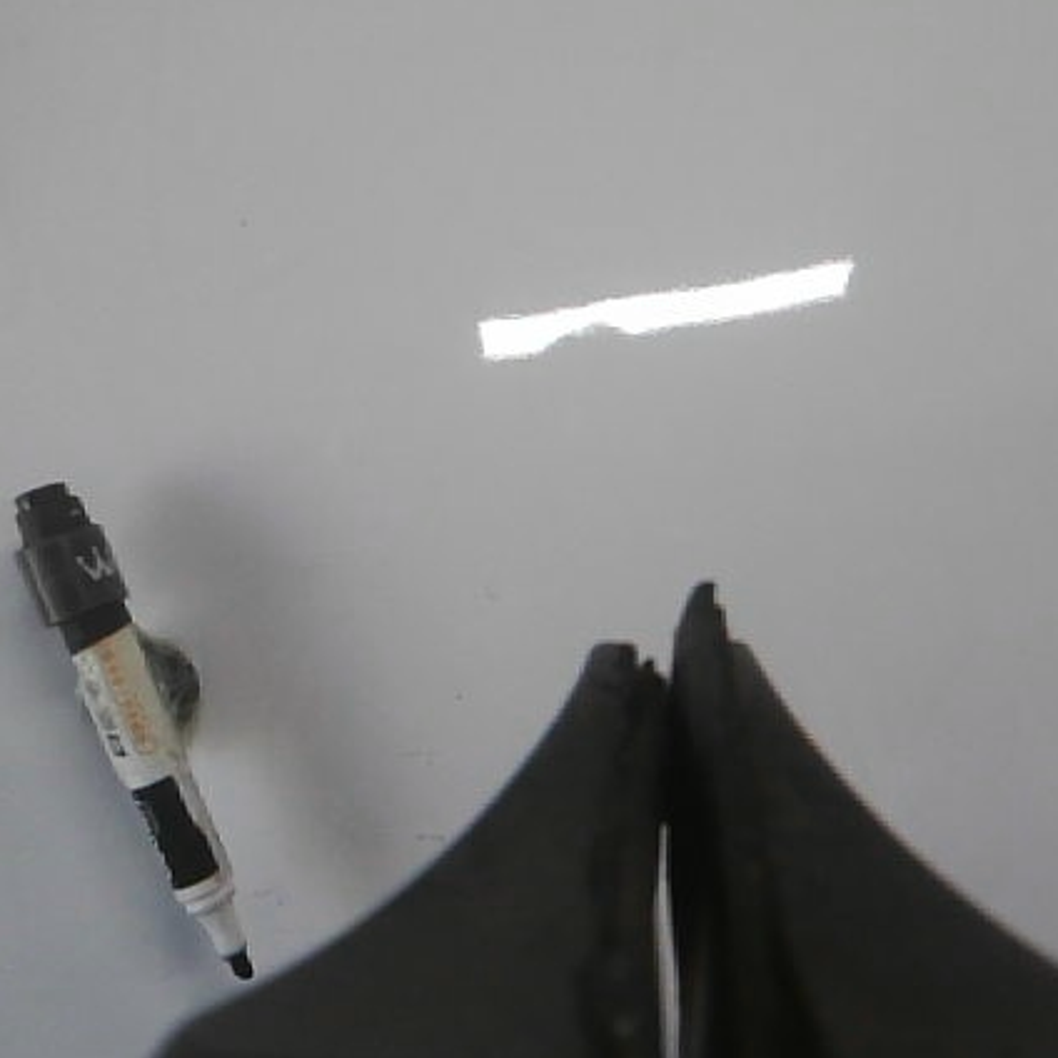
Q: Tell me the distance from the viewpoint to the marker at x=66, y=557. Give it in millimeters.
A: Somewhere near 311 millimeters.
